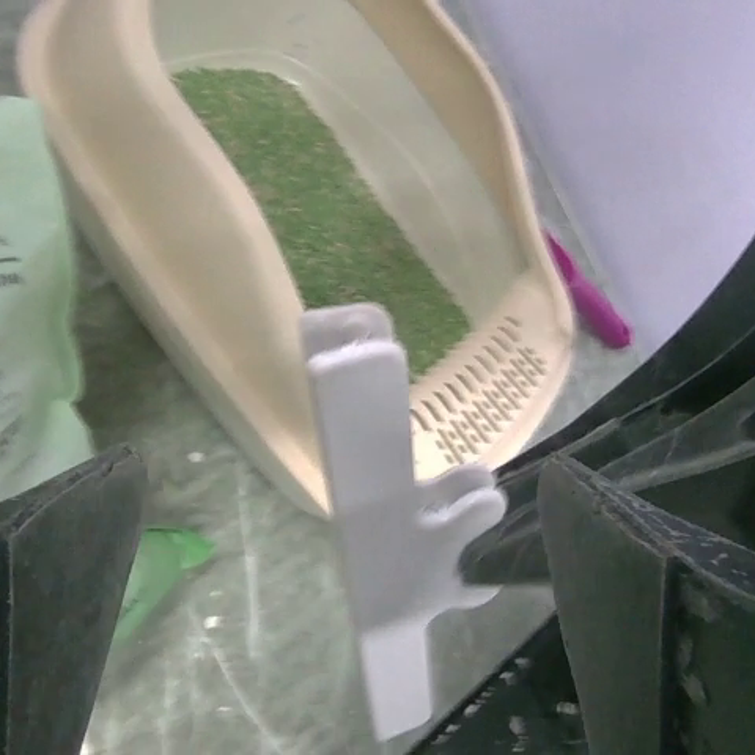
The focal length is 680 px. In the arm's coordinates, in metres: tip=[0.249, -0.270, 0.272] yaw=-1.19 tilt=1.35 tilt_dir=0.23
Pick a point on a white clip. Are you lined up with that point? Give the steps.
White clip: at (406, 519)
Going straight down, the gripper lands at: (341, 461)
Offset right in the image ~ 0.022 m
Offset up in the image ~ -0.009 m
Image right, in the arm's axes = (cos(yaw), sin(yaw)) = (cos(-1.19), sin(-1.19)) = (0.372, -0.928)
Image up, in the arm's axes = (-sin(yaw), cos(yaw)) = (0.928, 0.372)
Move = offset right * image right + offset up * image up = 0.022 * (0.372, -0.928) + (-0.009) * (0.928, 0.372) = (0.000, -0.024) m
Target = tip + move = (0.249, -0.270) + (0.000, -0.024) = (0.249, -0.294) m
Distance to move = sqrt(0.000**2 + (-0.024)**2) = 0.024 m
Lined up (within 0.02 m)? 0.024 >= 0.02, so no
